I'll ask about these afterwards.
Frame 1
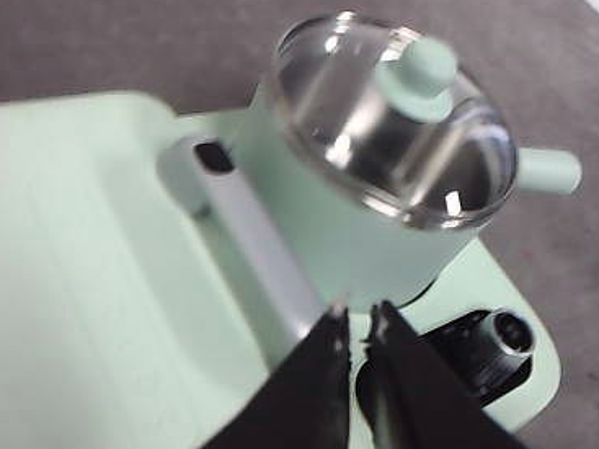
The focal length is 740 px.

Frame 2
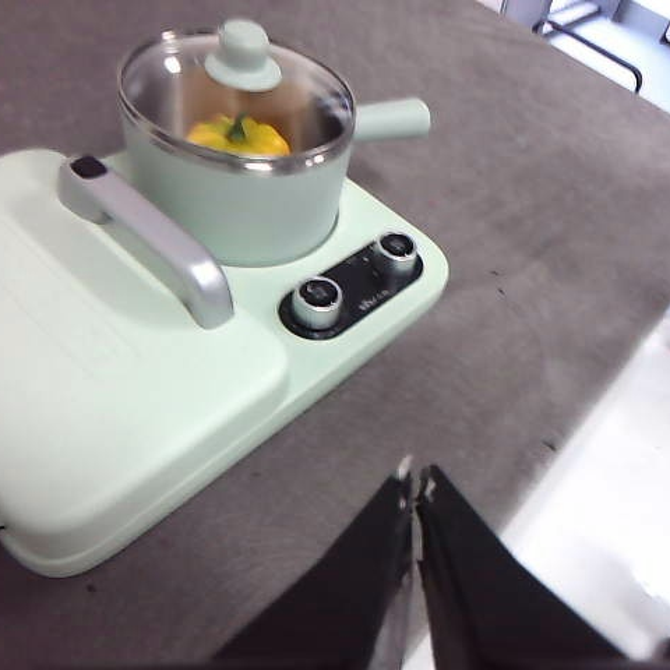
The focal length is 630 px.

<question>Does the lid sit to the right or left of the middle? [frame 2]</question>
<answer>Left.</answer>
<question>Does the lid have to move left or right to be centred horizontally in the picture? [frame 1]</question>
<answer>Left.</answer>
